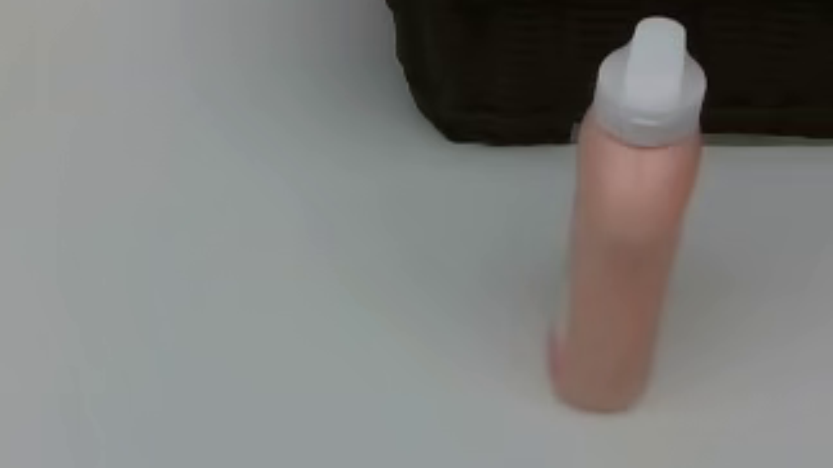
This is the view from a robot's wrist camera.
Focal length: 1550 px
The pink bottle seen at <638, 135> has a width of 2.8 centimetres.
